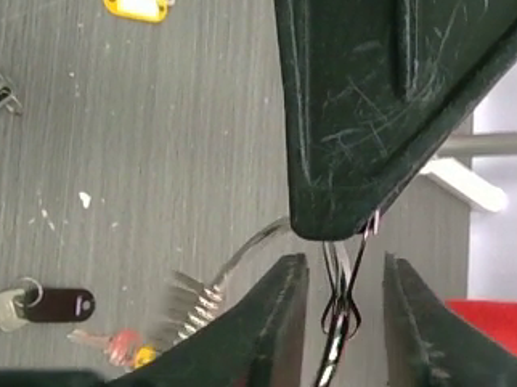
Input: does the gripper need to shift right to line up with the key located at [2, 315]
True or false?
Output: false
Input: how far forward along the approach axis is the key located at [2, 315] relative to the finger tips
Tell me briefly.
Output: 10.2 cm more.
